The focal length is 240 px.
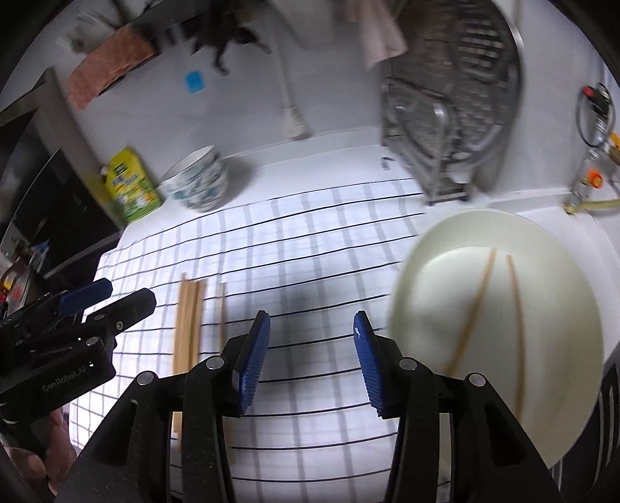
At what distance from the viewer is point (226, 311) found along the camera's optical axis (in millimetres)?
289

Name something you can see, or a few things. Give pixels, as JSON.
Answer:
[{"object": "pale plate", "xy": [543, 240]}]

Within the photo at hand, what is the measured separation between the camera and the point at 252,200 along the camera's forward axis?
1.359ft

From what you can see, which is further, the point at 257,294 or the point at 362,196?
the point at 362,196

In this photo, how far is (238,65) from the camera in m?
0.301

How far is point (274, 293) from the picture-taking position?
0.294m

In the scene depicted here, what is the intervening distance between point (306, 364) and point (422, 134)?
36.0cm

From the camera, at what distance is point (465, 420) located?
0.162 feet

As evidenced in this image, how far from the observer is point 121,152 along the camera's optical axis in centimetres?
37.0

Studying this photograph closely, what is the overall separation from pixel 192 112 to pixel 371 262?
0.435 metres

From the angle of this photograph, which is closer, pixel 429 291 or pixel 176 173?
pixel 429 291

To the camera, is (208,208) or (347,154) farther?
(347,154)

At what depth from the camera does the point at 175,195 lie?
360 millimetres

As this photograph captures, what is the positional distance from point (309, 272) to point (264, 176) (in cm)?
25.8

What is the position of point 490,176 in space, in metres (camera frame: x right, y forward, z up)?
(0.267, 0.263, 0.131)

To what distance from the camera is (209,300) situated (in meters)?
0.302

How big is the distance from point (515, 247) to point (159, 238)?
574 mm

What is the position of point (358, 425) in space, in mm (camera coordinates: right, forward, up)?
(46, 189, -157)
